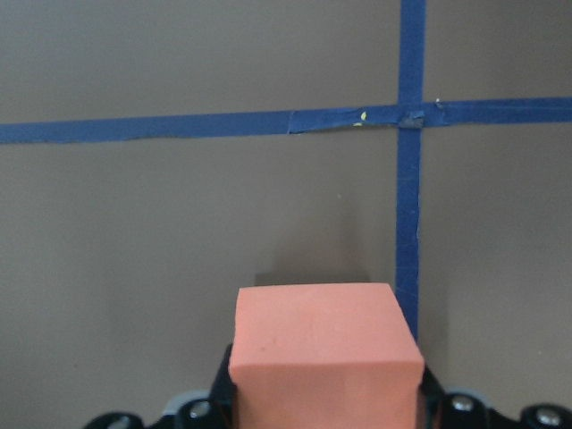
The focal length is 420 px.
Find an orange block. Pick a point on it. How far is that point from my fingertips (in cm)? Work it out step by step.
Where the fingertips would meet: pixel (318, 365), depth ~ 16.0 cm
Orange block: pixel (326, 357), depth ~ 12.6 cm
Ahead = object depth - fingertip depth = 12.6 - 16.0 = -3.4 cm
Right of the fingertips ~ 0.0 cm
Down from the fingertips ~ -1.5 cm
Straight-line distance = sqrt(ahead**2 + right**2 + down**2) = sqrt((-3.4)**2 + 0.0**2 + (-1.5)**2) = 3.7 cm
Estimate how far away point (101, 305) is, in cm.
19.7
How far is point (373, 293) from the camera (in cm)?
16.6
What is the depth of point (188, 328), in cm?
19.4
